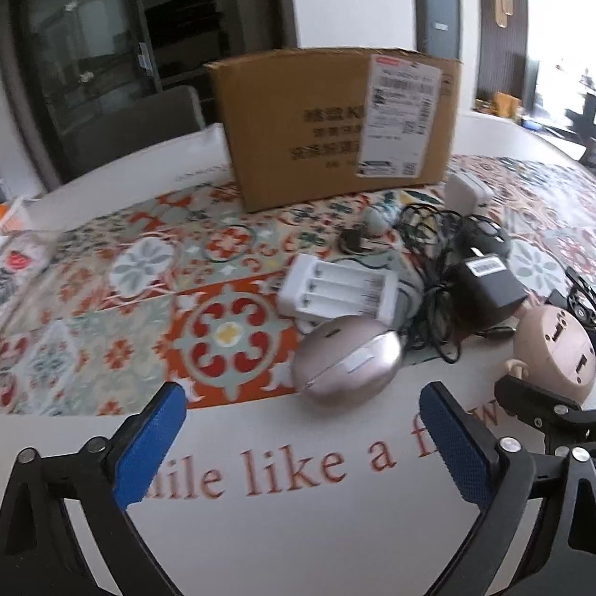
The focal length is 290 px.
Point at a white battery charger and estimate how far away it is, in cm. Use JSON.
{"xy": [318, 292], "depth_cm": 20.2}
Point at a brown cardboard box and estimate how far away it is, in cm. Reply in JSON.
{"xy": [291, 108], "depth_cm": 19.2}
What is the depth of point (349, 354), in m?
0.142
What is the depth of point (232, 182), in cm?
33.4
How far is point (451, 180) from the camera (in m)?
0.233
